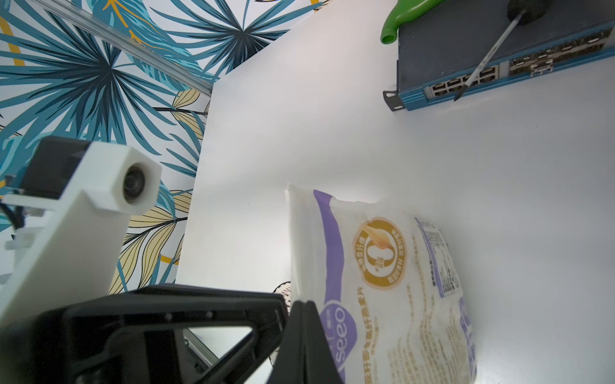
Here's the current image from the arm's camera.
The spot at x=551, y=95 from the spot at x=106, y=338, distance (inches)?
I'd say 14.3 in.

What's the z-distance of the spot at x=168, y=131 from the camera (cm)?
The camera is 72.7 cm from the spot at x=168, y=131.

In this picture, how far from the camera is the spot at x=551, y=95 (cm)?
20.7 cm, roughly.

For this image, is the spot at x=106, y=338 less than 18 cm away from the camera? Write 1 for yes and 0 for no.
1

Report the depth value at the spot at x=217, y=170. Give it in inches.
24.4 in, roughly.

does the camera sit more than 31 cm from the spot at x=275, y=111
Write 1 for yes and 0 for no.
1

